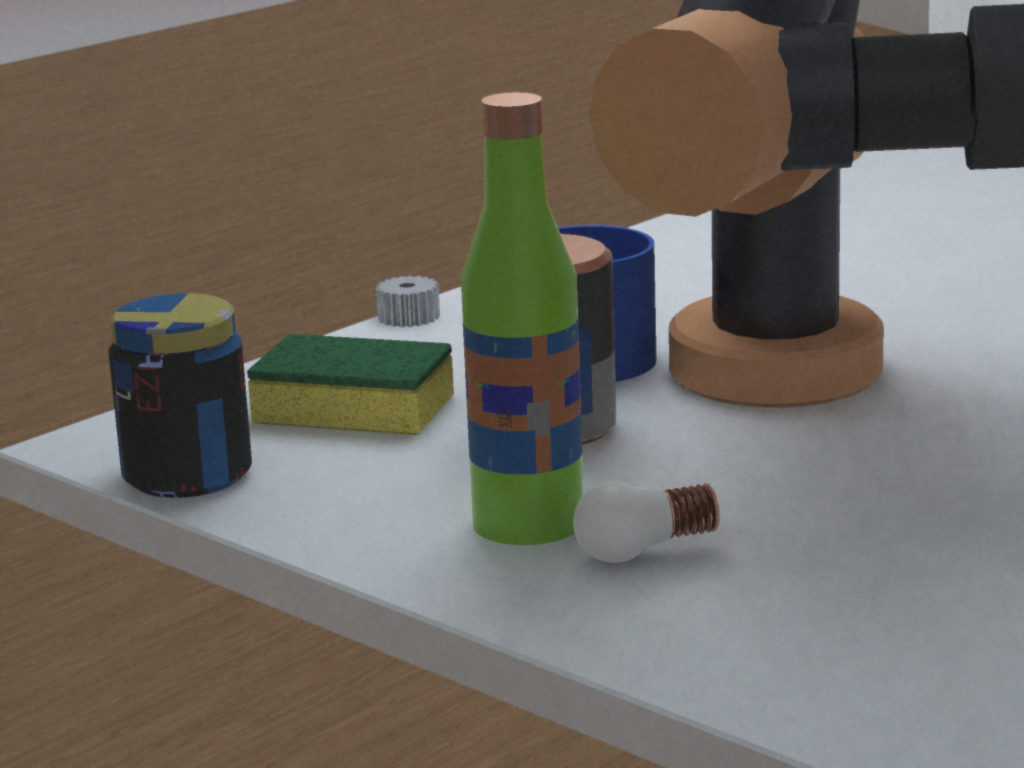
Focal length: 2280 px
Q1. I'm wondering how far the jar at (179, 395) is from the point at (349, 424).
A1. 0.14 m.

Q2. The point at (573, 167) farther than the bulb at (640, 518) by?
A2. 3.93 m.

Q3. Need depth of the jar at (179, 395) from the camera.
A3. 1.25 m.

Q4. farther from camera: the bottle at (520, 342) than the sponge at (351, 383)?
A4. No.

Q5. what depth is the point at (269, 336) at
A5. 4.06 m.

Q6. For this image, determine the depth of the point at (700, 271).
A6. 1.63 m.

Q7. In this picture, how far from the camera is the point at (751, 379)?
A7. 1.36 m.

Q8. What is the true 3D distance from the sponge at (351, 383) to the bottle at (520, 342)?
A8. 0.22 m.

